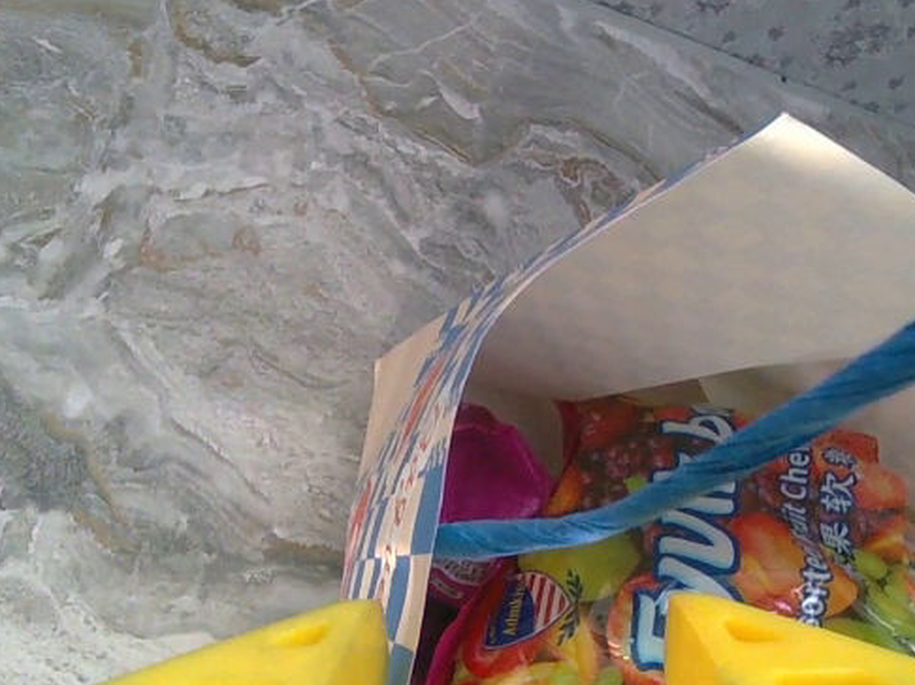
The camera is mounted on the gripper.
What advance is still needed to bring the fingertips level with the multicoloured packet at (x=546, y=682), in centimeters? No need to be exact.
Roughly 9 cm.
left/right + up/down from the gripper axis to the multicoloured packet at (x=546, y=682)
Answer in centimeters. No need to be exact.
1 cm to the right; 11 cm down.
